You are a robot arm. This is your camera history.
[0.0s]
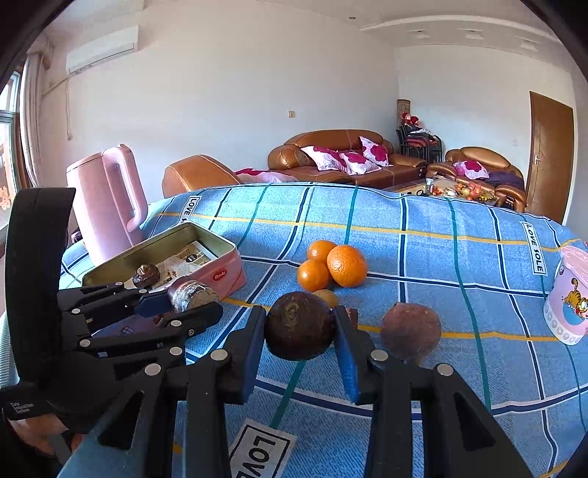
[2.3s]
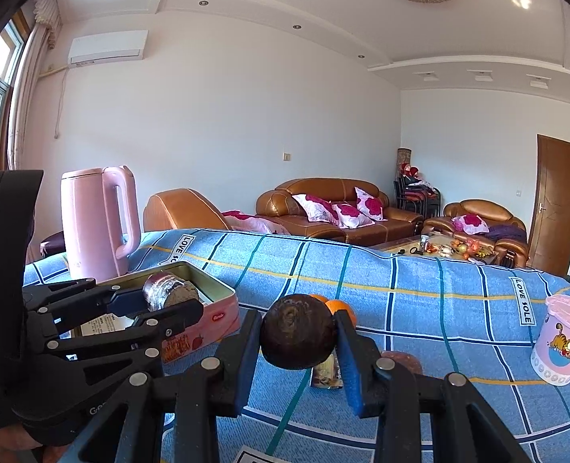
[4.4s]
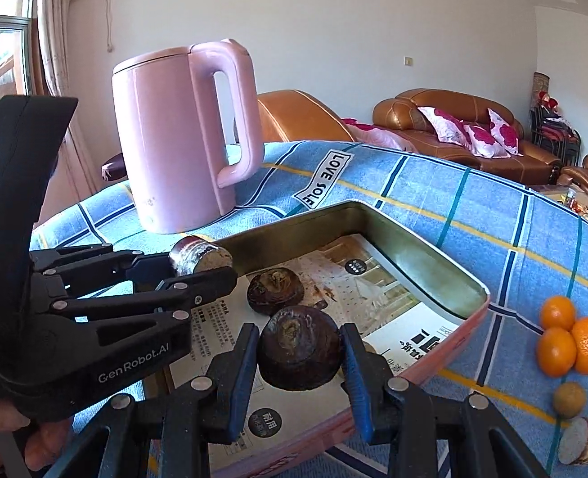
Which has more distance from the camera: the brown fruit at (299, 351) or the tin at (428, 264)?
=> tin
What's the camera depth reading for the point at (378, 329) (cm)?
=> 17.9
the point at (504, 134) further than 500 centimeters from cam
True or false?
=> false
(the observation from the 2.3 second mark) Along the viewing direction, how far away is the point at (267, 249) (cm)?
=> 42.3
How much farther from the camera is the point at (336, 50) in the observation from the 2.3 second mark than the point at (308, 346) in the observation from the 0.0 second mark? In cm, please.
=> 273.4
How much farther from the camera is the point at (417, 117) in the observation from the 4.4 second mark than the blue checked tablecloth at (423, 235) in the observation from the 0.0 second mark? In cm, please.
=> 166.1
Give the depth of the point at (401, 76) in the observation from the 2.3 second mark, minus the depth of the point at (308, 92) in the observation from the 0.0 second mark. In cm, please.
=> 89.1
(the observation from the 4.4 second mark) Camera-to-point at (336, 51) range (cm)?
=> 187.8
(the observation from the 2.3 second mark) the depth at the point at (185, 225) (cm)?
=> 111.5
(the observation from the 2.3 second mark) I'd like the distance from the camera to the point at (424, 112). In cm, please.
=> 356.3
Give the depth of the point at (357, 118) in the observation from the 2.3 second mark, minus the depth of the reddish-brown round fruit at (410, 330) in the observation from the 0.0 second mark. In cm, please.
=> 319.6
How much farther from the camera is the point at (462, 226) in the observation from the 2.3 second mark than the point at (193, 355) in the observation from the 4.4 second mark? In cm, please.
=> 240.2
